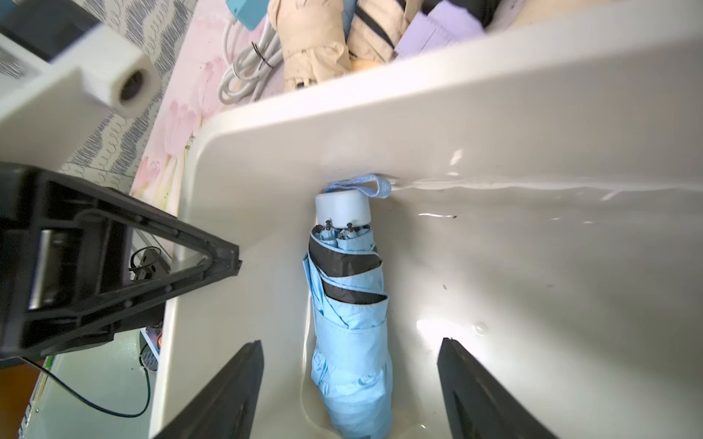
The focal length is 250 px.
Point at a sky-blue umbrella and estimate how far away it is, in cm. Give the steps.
Position in the image: (350, 323)
Edges: (311, 307), (387, 306)
Size in pixels = sqrt((387 - 311)^2 + (307 - 306)^2) = 76 px
True size ≈ 5.5 cm
Depth = focal length * true size / size in pixels = 250 * 5.5 / 76 = 18.1 cm
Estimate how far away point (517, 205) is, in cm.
18.3
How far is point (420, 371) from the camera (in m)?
0.20
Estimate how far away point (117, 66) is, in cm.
11.8
